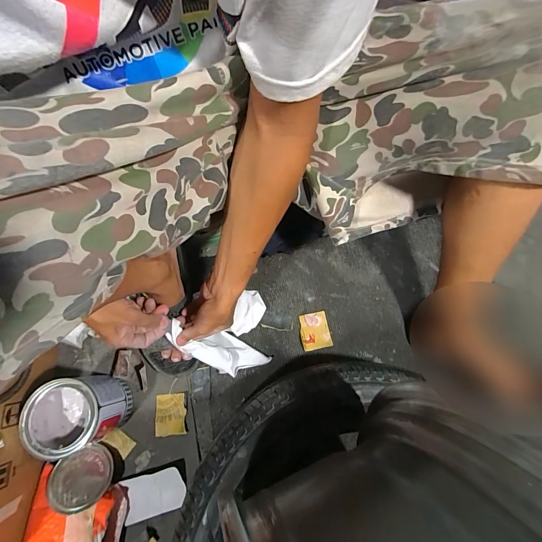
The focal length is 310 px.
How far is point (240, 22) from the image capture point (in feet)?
0.707

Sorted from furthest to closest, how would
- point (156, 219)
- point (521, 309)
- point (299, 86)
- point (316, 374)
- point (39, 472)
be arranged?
1. point (521, 309)
2. point (39, 472)
3. point (316, 374)
4. point (156, 219)
5. point (299, 86)

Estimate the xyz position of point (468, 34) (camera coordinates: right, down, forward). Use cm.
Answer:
(18.3, -22.0, 28.5)

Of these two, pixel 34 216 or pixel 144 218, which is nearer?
pixel 34 216

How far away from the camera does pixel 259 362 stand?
1.871 feet

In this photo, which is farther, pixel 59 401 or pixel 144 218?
pixel 59 401

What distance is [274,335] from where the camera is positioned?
23.42 inches

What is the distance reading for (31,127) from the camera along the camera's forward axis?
8.41 inches

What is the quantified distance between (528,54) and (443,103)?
74 mm

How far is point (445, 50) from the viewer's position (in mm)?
294

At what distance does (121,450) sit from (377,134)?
0.632 m

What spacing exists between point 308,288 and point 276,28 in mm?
470

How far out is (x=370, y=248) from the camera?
25.89 inches

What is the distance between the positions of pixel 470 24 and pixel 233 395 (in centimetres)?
58.8

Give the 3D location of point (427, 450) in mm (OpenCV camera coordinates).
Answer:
(128, 147, 252)

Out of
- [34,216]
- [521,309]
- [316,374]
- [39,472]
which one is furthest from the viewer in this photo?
[521,309]

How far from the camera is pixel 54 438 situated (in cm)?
47.8

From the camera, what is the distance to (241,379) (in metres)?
0.564

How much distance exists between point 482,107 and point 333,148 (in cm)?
15.1

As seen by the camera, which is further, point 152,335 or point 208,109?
point 152,335

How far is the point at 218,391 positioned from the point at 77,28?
1.730ft

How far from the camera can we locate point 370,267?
0.642 m

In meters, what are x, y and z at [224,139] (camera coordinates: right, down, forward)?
(-0.050, -0.142, 0.331)
